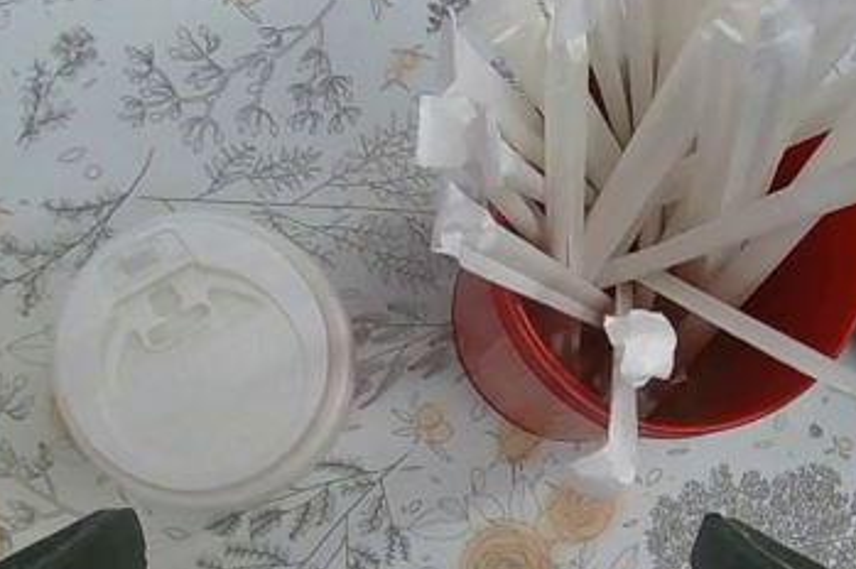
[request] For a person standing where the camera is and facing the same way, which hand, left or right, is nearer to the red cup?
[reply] Right
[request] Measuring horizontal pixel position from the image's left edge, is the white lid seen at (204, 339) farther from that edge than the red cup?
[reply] No
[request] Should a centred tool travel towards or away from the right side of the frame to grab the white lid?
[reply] Away from
